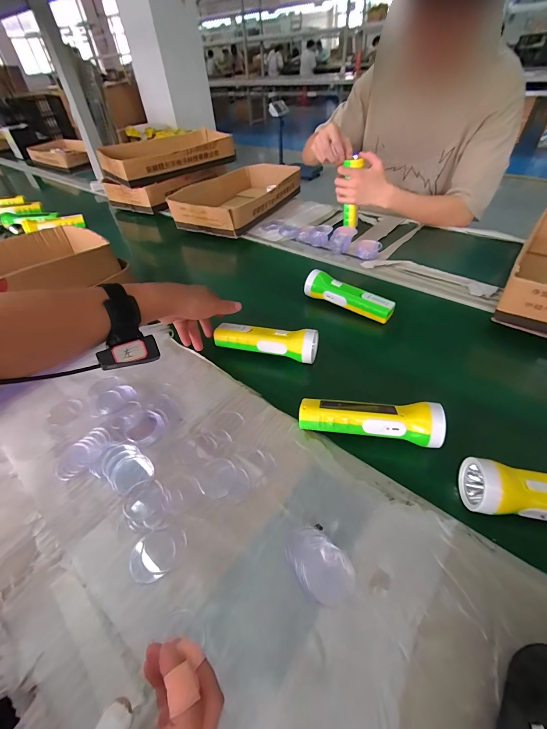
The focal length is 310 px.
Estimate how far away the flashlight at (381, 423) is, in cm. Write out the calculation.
Edges: (299, 410), (446, 427)
Actual size ≈ 18.3 cm
Size in the image = √((446 - 299)² + (427 - 410)²) = 148 px
Depth = focal length × actual size / size in the image = 310 × 18.3 / 148 = 38.3 cm
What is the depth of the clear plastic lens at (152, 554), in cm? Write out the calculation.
Edges: (152, 532), (152, 583)
Actual size ≈ 5.1 cm
Size in the image = 583 - 532 = 51 px
Depth = focal length × actual size / size in the image = 310 × 5.1 / 51 = 31.0 cm
